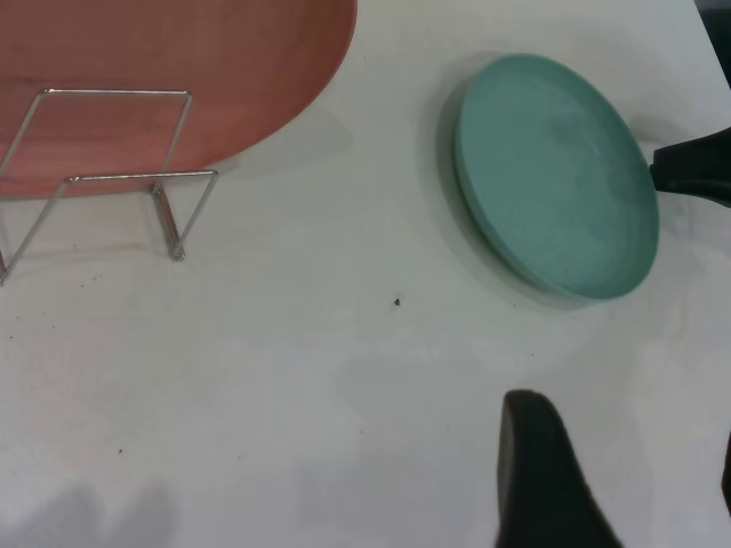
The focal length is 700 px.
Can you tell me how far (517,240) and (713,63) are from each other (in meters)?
0.412

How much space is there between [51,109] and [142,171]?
0.185 feet

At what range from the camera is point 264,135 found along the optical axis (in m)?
0.372

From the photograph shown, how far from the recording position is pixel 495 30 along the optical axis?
22.38 inches

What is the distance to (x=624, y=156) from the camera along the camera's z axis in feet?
1.922

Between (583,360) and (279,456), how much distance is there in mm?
248

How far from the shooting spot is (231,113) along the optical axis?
1.171ft

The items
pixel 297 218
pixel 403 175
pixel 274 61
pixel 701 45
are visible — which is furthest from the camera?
pixel 701 45

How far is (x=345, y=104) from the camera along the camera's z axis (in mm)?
462

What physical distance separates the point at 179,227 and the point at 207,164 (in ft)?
0.121

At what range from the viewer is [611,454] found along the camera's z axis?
49.3cm

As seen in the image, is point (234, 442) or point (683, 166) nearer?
point (234, 442)

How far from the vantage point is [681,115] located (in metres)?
0.684

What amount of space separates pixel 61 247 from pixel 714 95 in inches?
26.01

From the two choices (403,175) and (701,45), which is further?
(701,45)

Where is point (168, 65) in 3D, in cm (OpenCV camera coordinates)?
(-8.8, -9.4, 30.5)

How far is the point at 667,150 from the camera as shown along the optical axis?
57.8cm

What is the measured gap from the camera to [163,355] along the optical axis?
0.350m

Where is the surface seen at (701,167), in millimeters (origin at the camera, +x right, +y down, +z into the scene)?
(255, -89, 548)

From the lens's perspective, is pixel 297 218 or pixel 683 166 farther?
pixel 683 166

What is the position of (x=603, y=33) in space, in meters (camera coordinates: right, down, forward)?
(0.213, -0.231, 0.653)

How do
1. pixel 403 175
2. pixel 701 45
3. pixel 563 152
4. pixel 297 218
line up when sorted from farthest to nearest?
pixel 701 45 → pixel 563 152 → pixel 403 175 → pixel 297 218

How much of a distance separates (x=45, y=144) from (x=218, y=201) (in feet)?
0.315
